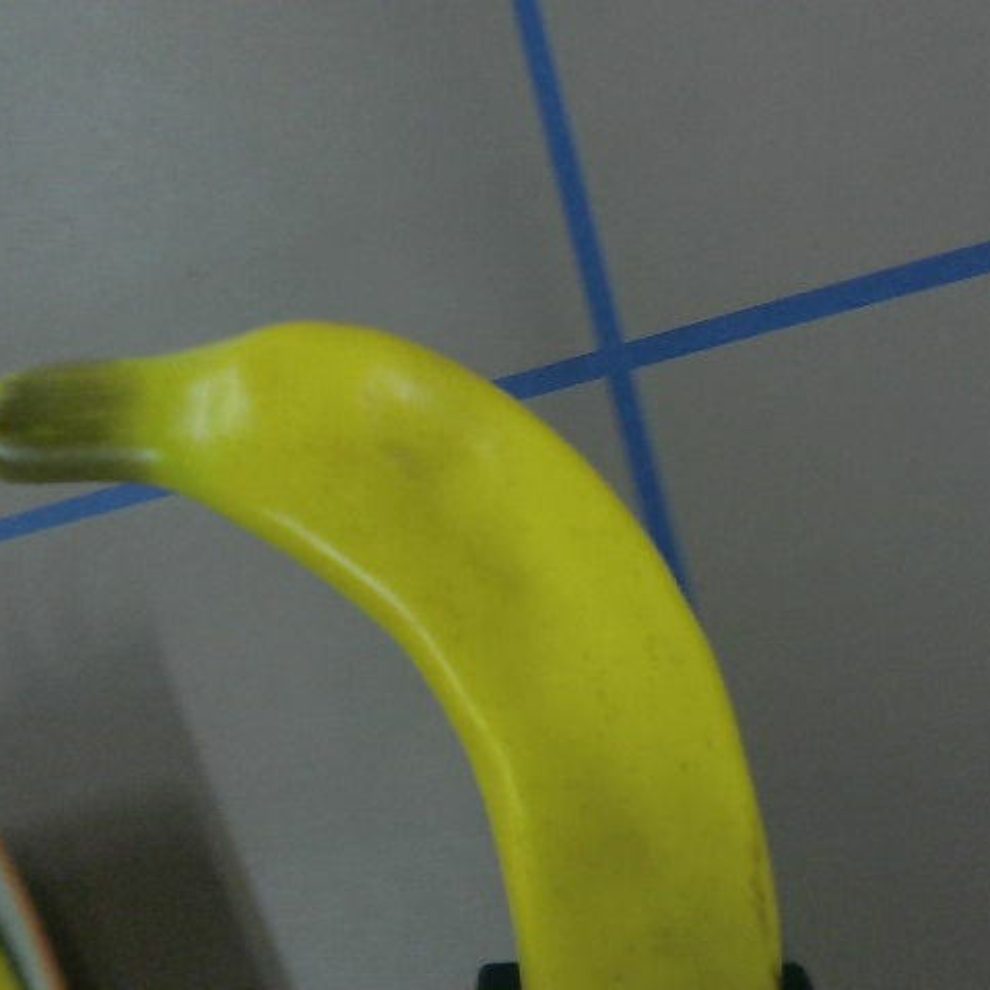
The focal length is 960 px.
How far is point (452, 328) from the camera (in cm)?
35.9
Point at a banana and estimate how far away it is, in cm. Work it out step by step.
Location: (384, 465)
Edges: (171, 353), (778, 939)
Apparent span = sqrt((778 - 171)^2 + (939 - 353)^2) = 844 px
Real span: about 12.5 cm
Distance = focal length * real span / apparent span = 960 * 12.5 / 844 = 14.2 cm
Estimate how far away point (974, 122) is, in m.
0.299
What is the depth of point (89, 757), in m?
0.419
